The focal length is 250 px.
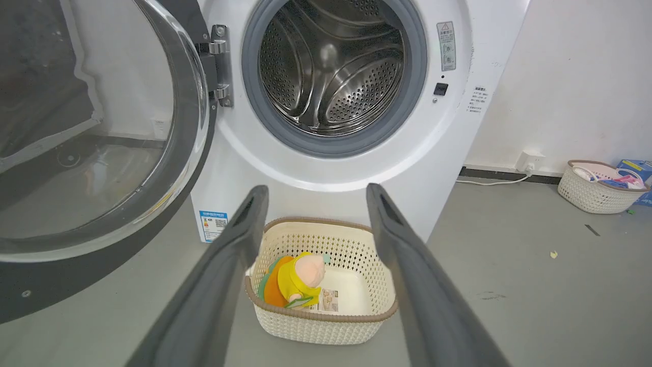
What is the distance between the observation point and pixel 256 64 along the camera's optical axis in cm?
44.8

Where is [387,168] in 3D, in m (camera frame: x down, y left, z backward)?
(-0.020, -0.146, -0.557)

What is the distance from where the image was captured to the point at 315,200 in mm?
588

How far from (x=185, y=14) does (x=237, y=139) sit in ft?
0.798

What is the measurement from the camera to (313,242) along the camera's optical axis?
2.081ft

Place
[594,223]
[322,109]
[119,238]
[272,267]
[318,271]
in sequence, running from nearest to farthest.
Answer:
[119,238] < [318,271] < [272,267] < [322,109] < [594,223]

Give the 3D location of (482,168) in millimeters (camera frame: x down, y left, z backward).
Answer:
(-43, -758, -1153)

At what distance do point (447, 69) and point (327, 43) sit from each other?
1.338 feet

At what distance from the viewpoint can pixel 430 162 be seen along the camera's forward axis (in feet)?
1.742

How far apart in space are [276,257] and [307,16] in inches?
24.84

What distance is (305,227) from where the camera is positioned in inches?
24.13

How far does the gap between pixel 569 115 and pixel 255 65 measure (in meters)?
1.326

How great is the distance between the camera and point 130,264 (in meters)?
0.628

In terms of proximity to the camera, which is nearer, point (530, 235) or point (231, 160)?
point (231, 160)

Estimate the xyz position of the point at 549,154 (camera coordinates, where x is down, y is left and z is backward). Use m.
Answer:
(-0.108, -1.072, -1.120)

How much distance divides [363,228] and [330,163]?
0.594ft

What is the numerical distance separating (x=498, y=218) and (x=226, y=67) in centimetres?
104.4

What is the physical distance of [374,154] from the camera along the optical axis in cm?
54.2

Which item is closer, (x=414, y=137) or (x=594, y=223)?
(x=414, y=137)

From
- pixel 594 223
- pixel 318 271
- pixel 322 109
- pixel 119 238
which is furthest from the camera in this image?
pixel 594 223

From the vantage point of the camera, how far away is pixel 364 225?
2.038 ft

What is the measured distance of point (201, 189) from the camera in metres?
0.576

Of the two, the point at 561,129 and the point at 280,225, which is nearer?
the point at 280,225
